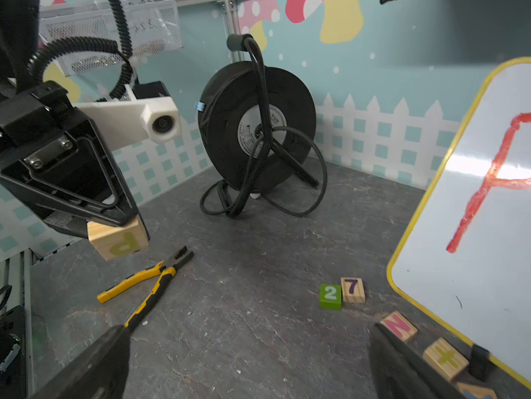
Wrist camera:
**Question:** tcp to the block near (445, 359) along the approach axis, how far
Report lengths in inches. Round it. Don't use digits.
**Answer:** Four inches.

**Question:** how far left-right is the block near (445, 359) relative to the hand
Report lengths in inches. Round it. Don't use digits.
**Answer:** Eight inches to the right.

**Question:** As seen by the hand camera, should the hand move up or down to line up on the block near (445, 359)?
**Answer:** Down.

